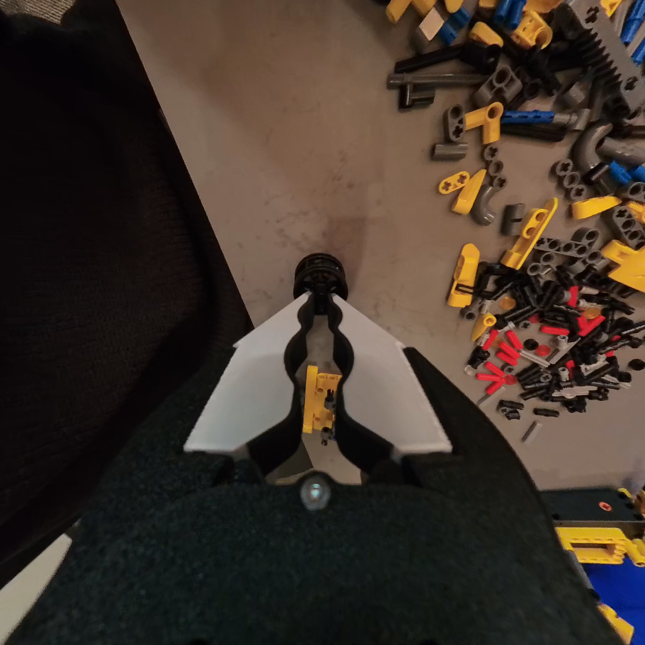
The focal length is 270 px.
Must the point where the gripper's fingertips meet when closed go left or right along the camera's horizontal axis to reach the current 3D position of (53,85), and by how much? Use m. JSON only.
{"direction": "left", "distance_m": 0.190}

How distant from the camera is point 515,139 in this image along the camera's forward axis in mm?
137

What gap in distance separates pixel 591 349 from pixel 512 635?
20.7 cm

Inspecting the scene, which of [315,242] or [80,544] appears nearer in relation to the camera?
[80,544]

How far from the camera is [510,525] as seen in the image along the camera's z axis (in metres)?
0.05

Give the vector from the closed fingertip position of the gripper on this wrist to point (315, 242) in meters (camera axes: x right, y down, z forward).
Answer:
(-0.005, -0.036, 0.018)

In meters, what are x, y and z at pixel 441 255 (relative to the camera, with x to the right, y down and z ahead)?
(0.073, -0.041, 0.166)

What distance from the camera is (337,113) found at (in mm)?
140

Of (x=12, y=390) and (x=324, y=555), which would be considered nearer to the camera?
(x=324, y=555)

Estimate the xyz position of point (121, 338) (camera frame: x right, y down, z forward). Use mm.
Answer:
(-138, 11, 185)

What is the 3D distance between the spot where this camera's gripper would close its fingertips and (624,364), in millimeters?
216

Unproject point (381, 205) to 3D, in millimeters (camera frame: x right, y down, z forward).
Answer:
(34, -68, 157)

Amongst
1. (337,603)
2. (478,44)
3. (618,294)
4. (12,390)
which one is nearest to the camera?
(337,603)

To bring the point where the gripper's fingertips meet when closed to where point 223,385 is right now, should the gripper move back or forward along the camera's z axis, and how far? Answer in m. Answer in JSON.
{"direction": "back", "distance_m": 0.072}

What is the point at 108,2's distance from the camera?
23.3cm

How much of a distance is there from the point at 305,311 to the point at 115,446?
0.621 feet

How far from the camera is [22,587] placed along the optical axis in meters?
1.01

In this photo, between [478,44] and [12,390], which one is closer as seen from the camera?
[478,44]

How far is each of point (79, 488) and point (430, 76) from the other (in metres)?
0.32

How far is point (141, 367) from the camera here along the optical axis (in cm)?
19.9

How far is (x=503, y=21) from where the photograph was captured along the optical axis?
0.12 m

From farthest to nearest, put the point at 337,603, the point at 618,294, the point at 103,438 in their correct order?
the point at 103,438 → the point at 618,294 → the point at 337,603

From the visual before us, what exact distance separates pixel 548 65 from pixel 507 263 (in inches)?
3.46

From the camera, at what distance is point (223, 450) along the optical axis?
6.4cm

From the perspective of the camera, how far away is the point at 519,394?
207 millimetres

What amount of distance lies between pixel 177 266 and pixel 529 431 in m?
0.32

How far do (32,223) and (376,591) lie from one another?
0.23 m
